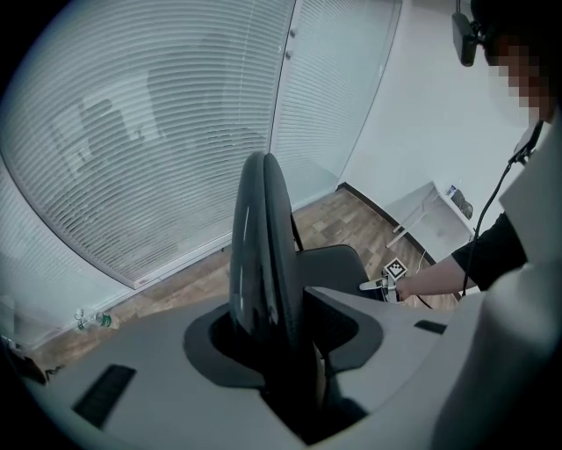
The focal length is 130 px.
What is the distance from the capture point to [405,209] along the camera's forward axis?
1.360m

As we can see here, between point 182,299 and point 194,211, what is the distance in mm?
555

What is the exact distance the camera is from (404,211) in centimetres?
137.8

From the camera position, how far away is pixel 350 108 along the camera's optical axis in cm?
79.0

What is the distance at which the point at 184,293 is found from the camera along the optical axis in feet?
2.191

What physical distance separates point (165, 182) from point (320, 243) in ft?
3.724

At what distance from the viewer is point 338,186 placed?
1784mm

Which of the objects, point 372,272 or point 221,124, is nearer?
point 221,124

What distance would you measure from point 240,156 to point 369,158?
63.09 inches

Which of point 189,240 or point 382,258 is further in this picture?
point 382,258

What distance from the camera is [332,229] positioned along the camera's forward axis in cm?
127.4

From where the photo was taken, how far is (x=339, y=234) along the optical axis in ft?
4.128

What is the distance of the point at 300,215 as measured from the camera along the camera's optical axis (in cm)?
130.8

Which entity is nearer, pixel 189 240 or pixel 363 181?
pixel 189 240

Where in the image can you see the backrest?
(259, 246)

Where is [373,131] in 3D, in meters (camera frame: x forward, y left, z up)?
(1.157, -1.052, 1.077)

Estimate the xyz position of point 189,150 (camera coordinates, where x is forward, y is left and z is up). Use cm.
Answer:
(42.2, 36.9, 29.5)

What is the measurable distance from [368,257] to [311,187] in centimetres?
89.7
